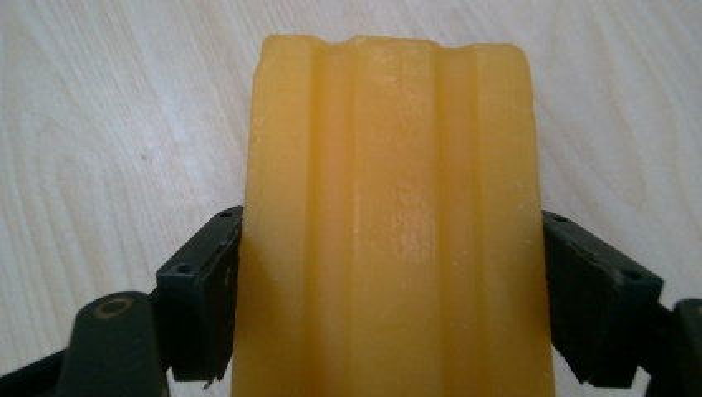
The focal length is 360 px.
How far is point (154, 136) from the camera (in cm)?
12.1
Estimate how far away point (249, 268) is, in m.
0.078
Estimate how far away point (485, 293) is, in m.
0.076
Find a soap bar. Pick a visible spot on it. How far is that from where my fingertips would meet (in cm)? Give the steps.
Where the fingertips would meet: at (378, 219), depth: about 11.2 cm
Soap bar: at (389, 182), depth: about 7.9 cm
Forward = object depth - fingertip depth = 7.9 - 11.2 = -3.3 cm
Right of the fingertips: about 0.0 cm
Down from the fingertips: about -1.0 cm
Total distance = sqrt(forward^2 + right^2 + down^2) = sqrt((-3.3)^2 + 0.0^2 + (-1.0)^2) = 3.4 cm
